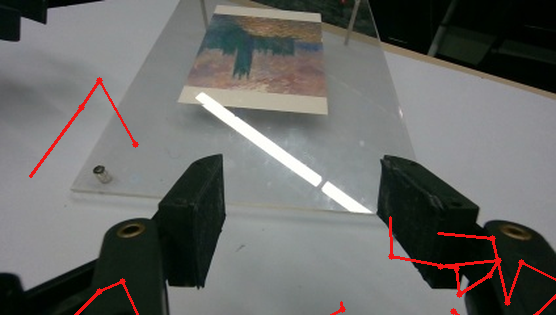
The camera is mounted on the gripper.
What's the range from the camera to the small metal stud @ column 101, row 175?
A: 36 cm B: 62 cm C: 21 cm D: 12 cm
C: 21 cm

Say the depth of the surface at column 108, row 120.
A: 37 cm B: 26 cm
B: 26 cm

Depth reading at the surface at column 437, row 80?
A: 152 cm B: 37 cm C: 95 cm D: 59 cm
B: 37 cm

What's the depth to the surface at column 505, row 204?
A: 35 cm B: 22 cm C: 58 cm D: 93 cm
B: 22 cm

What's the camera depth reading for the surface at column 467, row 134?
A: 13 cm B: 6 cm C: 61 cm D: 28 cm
D: 28 cm

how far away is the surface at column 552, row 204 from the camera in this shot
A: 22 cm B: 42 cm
A: 22 cm

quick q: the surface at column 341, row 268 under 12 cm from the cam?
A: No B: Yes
A: No

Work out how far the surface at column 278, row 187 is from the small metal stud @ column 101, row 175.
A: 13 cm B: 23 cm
A: 13 cm

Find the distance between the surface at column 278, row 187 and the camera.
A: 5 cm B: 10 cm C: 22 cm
C: 22 cm

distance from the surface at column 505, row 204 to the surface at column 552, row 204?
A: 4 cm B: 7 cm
A: 4 cm

